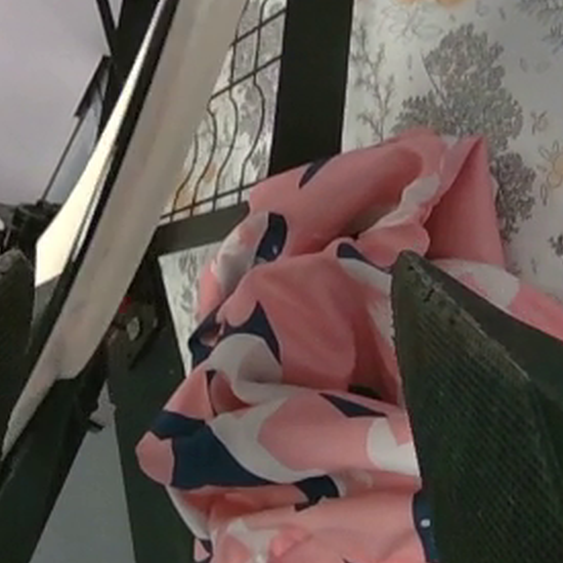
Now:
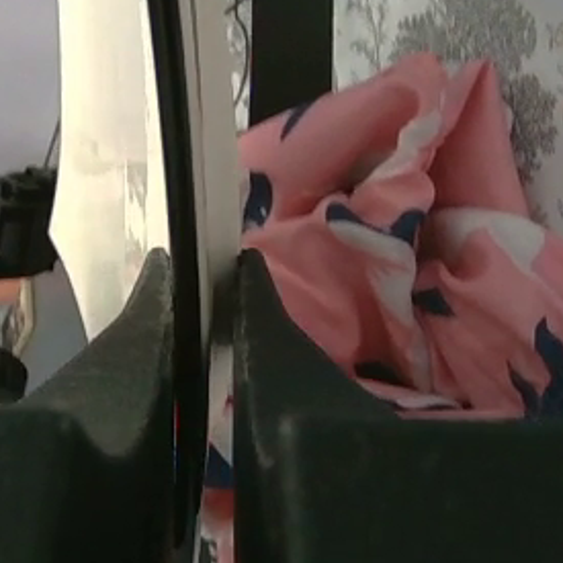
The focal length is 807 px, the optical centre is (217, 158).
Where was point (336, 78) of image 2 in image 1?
[344, 143]
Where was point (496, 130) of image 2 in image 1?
[484, 195]
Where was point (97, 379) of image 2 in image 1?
on the gripper
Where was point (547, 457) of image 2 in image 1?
on the gripper
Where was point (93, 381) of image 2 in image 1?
on the gripper
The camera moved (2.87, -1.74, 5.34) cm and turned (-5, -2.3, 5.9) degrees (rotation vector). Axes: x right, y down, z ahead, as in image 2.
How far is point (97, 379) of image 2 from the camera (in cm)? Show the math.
Same point in image 1: it moves with the camera, so can't triangulate
Depth by eye ≈ 8.4 cm
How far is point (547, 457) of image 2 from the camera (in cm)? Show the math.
Same point in image 1: it moves with the camera, so can't triangulate
Depth by eye ≈ 3.3 cm
